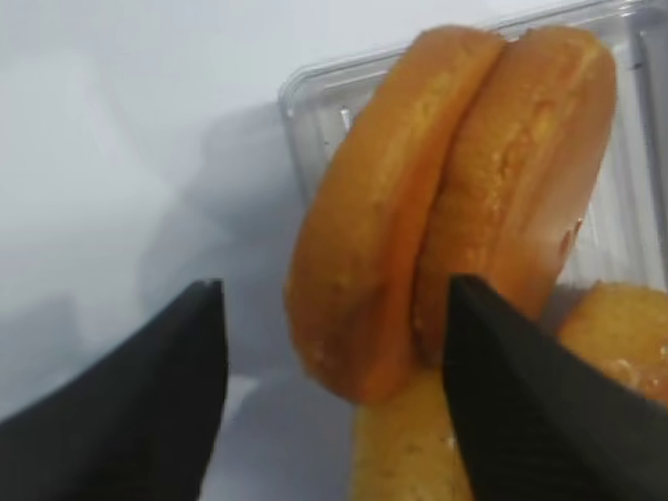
**Question:** camera to pixel 12,176 distance pls
**Answer:** 0.223m

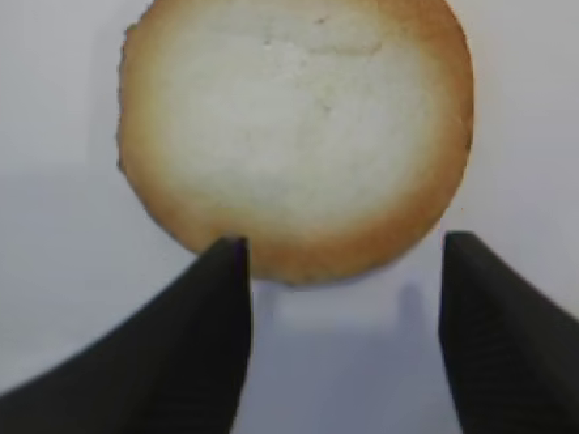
**Question:** camera to pixel 171,319 distance pls
**Answer:** 0.090m

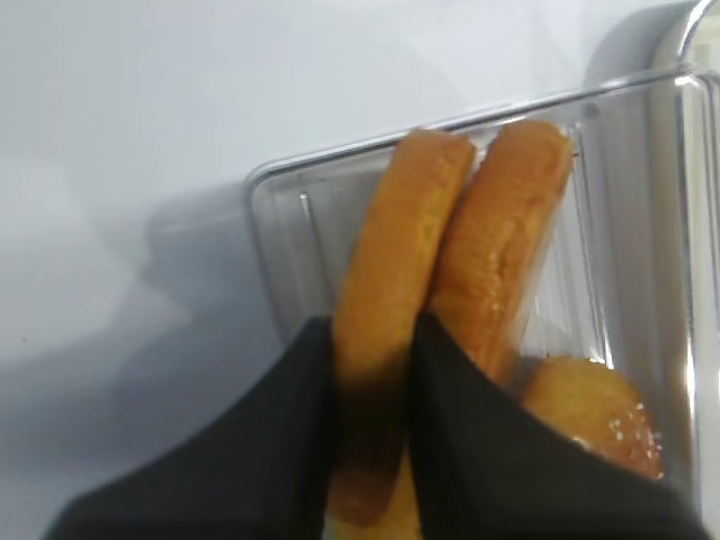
**Question:** camera to pixel 367,466 distance pls
**Answer:** 0.110m

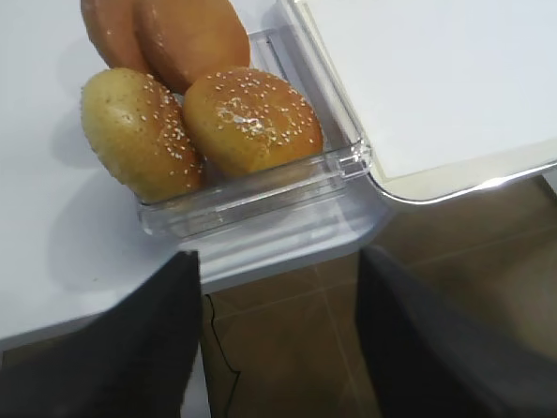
**Question:** camera to pixel 44,54 distance pls
**Answer:** 0.403m

